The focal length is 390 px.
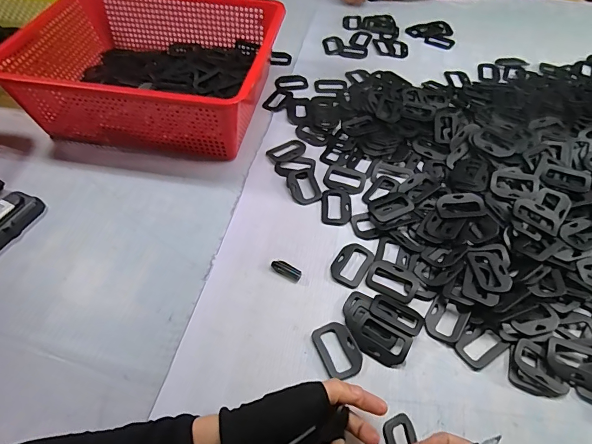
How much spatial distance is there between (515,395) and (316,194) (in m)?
0.339

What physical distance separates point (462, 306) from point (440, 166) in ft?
0.771

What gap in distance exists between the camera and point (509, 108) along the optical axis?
679mm

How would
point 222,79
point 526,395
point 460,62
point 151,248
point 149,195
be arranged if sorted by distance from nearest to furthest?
point 526,395
point 151,248
point 149,195
point 222,79
point 460,62

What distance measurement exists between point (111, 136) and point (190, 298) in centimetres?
31.4

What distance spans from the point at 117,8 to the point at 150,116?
1.156 feet

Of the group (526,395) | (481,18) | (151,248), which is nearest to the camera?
(526,395)

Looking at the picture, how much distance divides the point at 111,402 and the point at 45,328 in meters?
0.122

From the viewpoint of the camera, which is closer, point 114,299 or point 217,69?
point 114,299

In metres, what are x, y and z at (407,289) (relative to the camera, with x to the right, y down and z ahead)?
(0.136, 0.083, 0.472)

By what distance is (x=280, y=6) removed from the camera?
65.5 cm

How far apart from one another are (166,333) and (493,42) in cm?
88.0

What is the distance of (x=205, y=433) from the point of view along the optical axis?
0.308 metres

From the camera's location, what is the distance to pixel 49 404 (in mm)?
395

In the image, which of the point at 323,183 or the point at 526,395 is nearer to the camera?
the point at 526,395

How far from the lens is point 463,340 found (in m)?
0.435

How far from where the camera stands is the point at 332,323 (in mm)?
445

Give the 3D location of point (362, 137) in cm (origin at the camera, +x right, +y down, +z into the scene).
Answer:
(10.9, -13.8, 63.8)

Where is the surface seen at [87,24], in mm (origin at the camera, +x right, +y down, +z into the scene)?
(-390, -371, 735)

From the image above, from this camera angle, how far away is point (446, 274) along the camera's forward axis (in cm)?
47.5

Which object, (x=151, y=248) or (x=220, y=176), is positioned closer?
(x=151, y=248)

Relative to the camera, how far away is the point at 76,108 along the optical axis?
0.579 meters

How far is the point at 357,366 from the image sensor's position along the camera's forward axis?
413 mm
